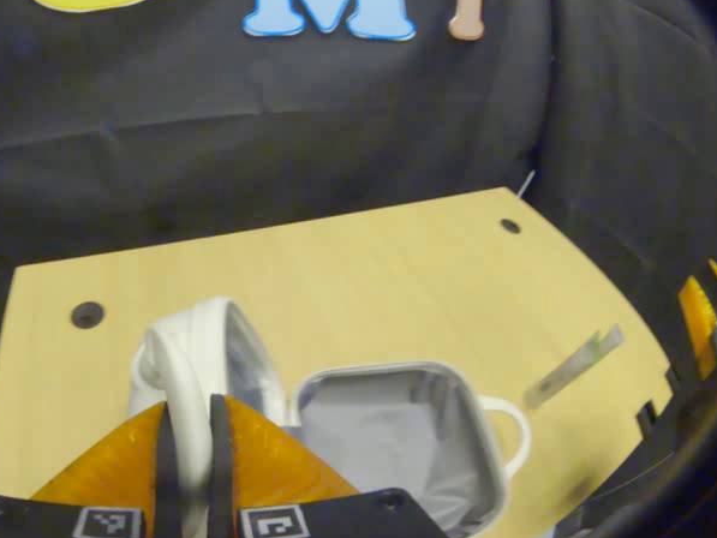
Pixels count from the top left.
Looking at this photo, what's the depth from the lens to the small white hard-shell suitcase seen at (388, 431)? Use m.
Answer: 0.518m
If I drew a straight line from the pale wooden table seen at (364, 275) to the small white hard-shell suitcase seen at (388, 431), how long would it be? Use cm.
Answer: 35.9cm
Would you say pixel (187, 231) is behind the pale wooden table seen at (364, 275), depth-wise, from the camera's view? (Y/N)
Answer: Y
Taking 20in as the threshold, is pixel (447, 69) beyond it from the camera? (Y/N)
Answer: Y
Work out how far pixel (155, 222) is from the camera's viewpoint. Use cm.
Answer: 87.6cm
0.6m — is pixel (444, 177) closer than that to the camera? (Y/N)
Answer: N
